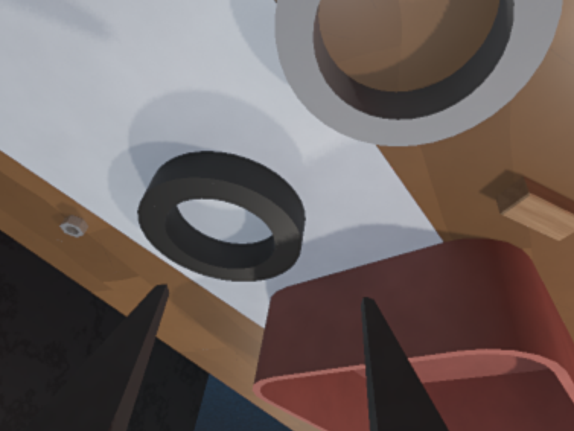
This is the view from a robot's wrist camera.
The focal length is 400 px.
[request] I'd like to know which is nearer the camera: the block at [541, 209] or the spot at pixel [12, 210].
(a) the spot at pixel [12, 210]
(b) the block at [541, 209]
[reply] b
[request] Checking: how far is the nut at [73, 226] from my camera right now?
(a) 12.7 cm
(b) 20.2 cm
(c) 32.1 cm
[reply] c
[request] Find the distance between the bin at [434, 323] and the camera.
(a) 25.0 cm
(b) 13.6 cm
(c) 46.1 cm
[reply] a
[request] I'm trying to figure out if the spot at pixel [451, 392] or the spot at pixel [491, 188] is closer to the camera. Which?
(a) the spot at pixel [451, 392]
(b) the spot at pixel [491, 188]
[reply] b
